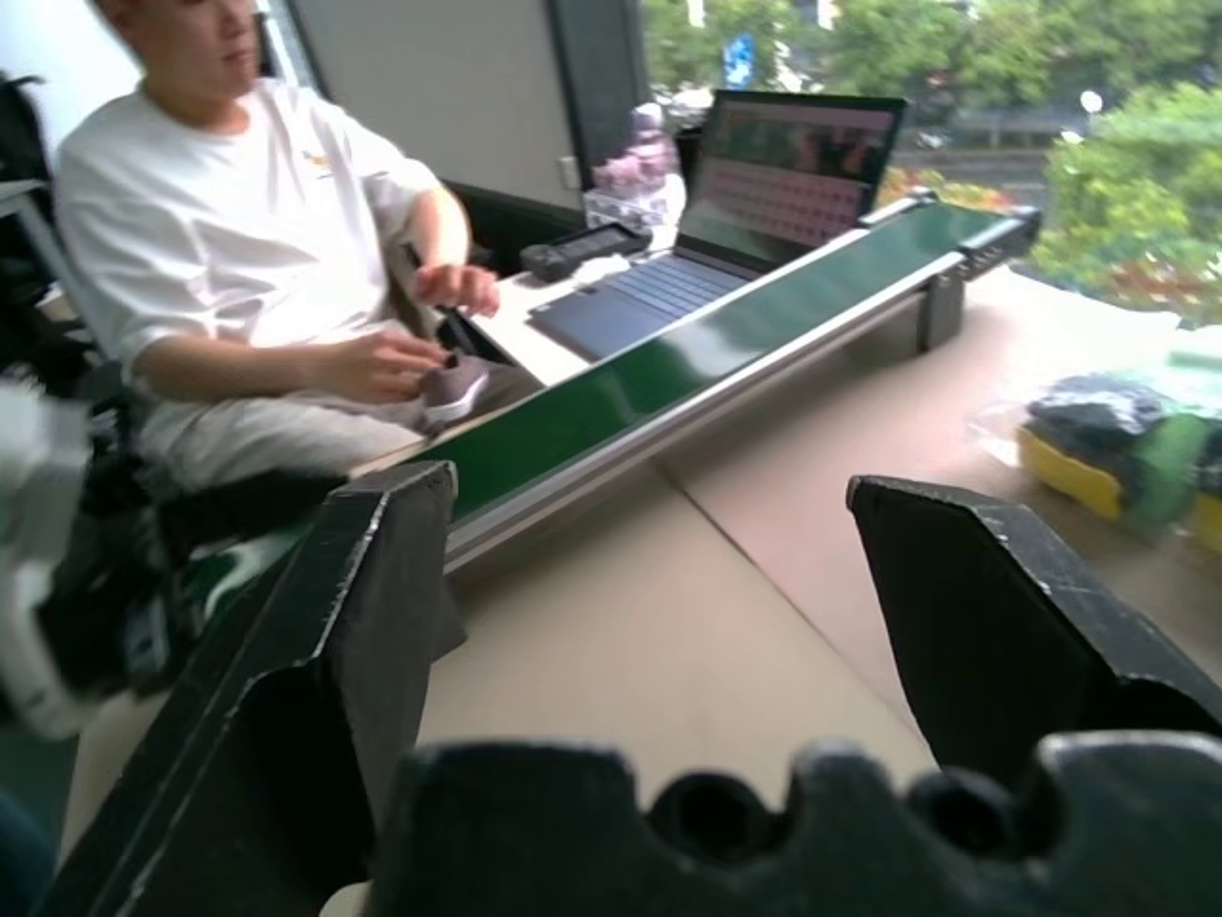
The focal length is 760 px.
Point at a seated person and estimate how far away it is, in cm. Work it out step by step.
Pixel: (247, 268)
Edges: (94, 291), (406, 158)
Size in pixels = √((406 - 94)² + (291 - 158)²) = 339 px
Physical size ≈ 40.7 cm
Depth = focal length · physical size / size in pixels = 760 · 40.7 / 339 = 91.2 cm
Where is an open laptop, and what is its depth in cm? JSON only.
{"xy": [766, 191], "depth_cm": 93.9}
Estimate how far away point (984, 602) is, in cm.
7.3
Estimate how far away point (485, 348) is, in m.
0.89
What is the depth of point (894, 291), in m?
0.52
